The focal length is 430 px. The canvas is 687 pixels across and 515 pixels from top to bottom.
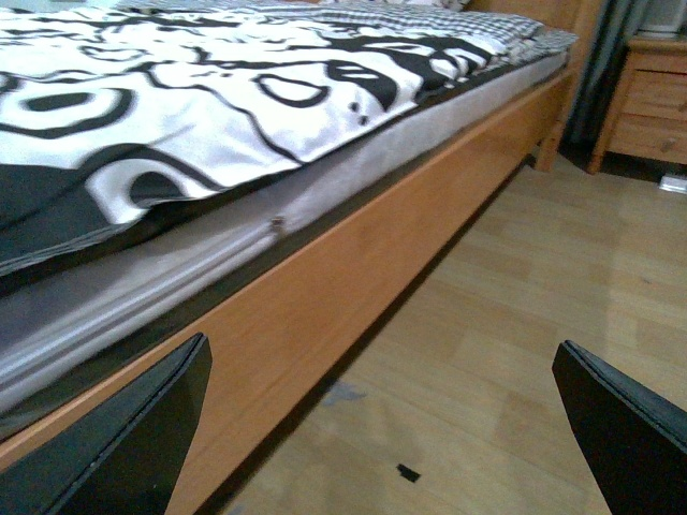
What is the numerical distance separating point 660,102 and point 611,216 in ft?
1.556

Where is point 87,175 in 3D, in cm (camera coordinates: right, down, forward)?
(-12.7, -4.4, 21.1)

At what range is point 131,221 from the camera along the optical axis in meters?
0.219

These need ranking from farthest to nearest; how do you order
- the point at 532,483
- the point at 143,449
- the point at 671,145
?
the point at 671,145, the point at 532,483, the point at 143,449

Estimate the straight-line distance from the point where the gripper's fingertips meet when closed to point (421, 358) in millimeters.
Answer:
735

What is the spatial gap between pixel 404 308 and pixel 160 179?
0.732 metres

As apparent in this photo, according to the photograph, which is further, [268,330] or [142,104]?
[268,330]

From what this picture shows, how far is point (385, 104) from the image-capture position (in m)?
0.434

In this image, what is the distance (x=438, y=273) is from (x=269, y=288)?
72.9 cm

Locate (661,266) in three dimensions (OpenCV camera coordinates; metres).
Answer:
(0.810, 0.007, 1.078)

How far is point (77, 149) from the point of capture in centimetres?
22.2

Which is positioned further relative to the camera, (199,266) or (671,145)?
(671,145)

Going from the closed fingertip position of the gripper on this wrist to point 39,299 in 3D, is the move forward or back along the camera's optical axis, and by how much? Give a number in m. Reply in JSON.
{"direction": "forward", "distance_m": 0.102}

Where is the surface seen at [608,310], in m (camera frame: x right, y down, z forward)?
(0.584, 0.103, 0.937)

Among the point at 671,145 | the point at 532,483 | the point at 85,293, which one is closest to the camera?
the point at 85,293

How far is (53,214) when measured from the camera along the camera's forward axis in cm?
19.7

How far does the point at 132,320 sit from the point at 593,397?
23.1cm

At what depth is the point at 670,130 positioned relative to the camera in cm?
141.6

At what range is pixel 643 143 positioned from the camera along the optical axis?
1.474 meters

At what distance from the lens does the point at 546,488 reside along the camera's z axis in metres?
0.598

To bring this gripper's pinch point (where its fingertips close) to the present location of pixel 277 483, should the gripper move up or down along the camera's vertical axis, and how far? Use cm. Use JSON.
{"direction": "down", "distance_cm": 28.6}

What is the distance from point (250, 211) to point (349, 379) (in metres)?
0.517

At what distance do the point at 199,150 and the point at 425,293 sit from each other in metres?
0.760

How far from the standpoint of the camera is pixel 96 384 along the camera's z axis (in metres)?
0.236

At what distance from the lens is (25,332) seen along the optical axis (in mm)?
203

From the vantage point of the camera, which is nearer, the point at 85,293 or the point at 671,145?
the point at 85,293

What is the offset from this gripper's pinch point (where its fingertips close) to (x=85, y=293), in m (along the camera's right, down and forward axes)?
(-0.144, -0.006, 0.120)
